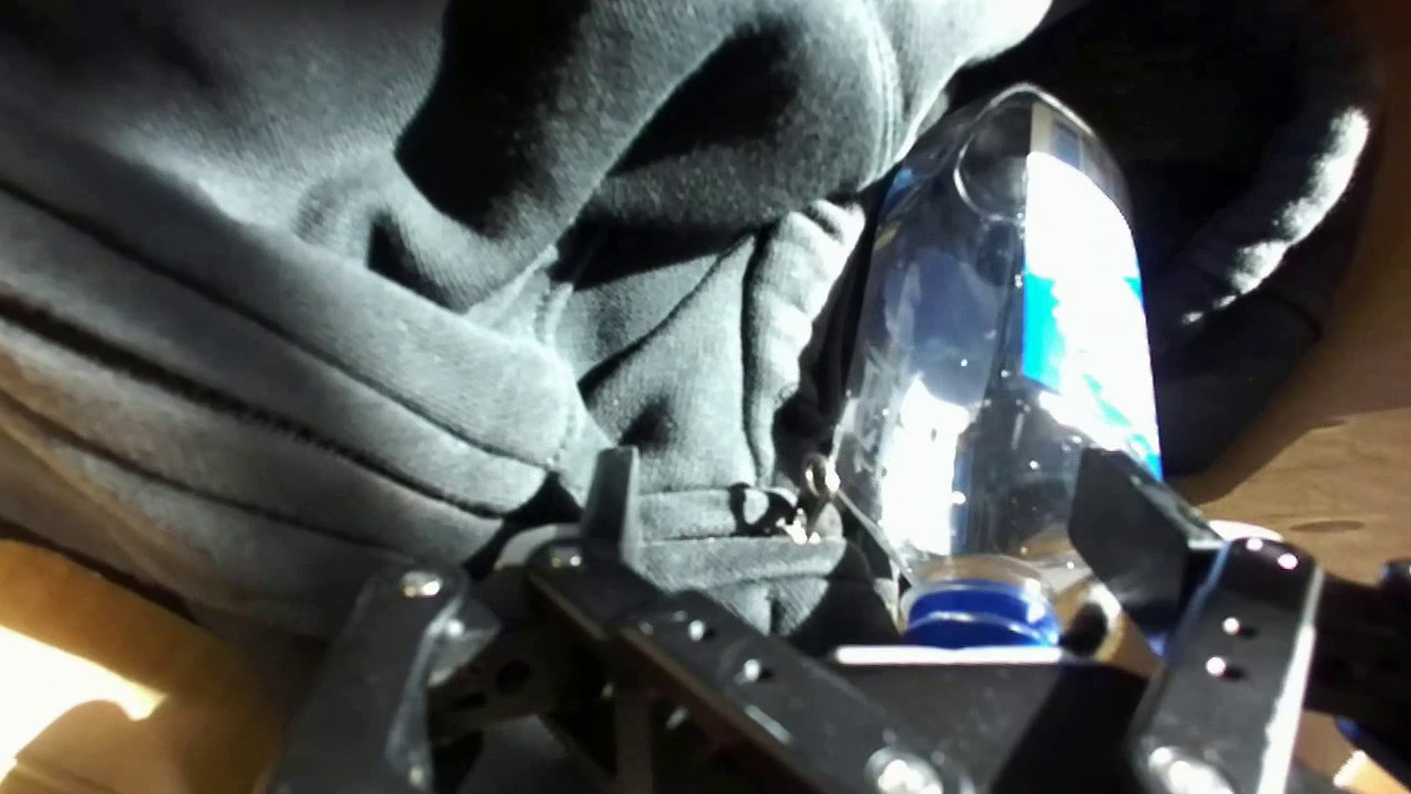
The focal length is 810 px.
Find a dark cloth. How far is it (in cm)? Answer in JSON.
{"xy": [428, 244], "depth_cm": 15.8}
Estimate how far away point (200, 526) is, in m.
0.125
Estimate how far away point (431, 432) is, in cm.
13.2
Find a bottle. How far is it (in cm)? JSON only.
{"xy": [1001, 354], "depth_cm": 17.8}
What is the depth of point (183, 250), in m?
0.116
